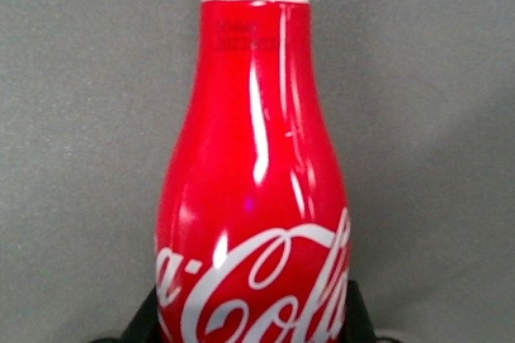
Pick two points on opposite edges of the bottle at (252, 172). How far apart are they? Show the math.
Actual size ≈ 4.1 cm
Endpoints: (168, 172), (340, 172)
Size in pixels = 340 - 168 = 172 px
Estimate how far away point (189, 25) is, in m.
0.144
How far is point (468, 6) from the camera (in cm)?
14.4
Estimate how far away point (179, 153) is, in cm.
11.5
